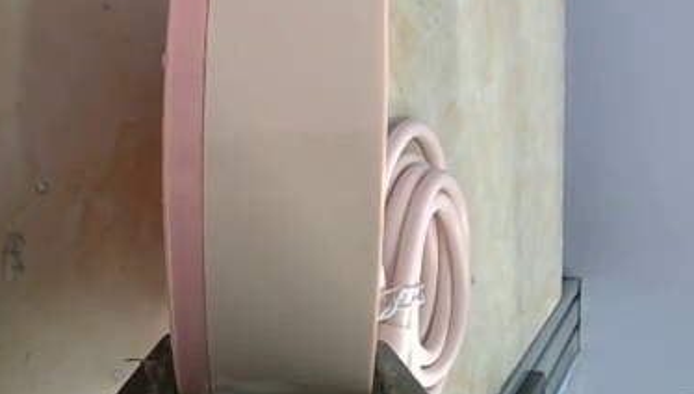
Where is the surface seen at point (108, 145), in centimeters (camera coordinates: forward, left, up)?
(16.3, 5.0, 1.0)

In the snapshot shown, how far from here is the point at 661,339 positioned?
0.751 m

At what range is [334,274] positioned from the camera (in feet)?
0.338

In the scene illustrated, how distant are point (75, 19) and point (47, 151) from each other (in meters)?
0.027

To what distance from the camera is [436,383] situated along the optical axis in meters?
0.294

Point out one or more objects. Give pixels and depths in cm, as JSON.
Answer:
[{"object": "socket", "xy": [294, 121], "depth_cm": 10.0}]

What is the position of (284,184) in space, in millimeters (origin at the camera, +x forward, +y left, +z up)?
(100, 8, 1)

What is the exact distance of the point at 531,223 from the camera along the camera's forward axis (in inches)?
22.44

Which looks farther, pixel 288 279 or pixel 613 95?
pixel 613 95

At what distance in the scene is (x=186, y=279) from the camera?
0.101 m

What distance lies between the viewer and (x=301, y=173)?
0.100 m

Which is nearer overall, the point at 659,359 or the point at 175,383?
the point at 175,383

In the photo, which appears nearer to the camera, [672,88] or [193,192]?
[193,192]

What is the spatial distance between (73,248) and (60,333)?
1.7 cm

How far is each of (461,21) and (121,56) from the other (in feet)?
0.850

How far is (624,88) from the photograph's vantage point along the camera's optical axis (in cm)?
72.7

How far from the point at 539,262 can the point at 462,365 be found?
0.207m

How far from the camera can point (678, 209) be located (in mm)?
728
